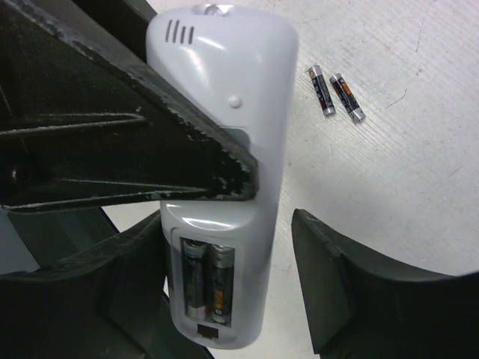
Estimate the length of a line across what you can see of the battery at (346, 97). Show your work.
Real size: about 4.3 cm
Edges: (334, 75), (360, 121)
Size in pixels = sqrt((360 - 334)^2 + (121 - 75)^2) = 53 px
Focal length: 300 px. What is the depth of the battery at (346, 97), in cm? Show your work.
Distance from the camera = focal length * real size / size in pixels = 300 * 4.3 / 53 = 24.3 cm
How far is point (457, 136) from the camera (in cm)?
21.5
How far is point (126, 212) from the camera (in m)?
0.335
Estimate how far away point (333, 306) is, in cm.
8.9
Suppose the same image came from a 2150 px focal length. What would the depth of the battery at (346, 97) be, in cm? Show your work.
Distance from the camera = focal length * real size / size in pixels = 2150 * 4.3 / 53 = 174.4 cm
